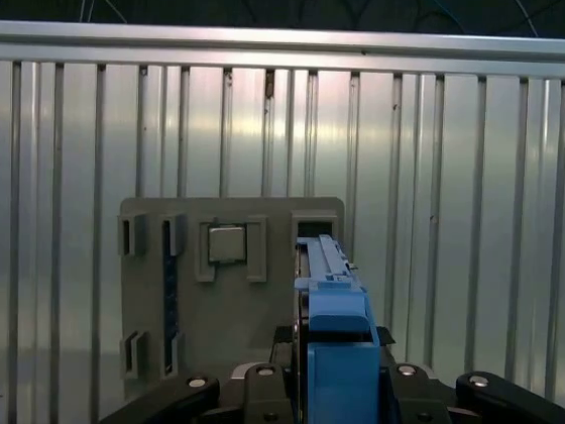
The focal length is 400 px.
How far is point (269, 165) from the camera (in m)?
0.377
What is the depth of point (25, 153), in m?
0.375
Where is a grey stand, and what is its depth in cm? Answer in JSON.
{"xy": [185, 277], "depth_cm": 37.0}
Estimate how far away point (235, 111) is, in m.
0.375
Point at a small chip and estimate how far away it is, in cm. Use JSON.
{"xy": [225, 243], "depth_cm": 36.0}
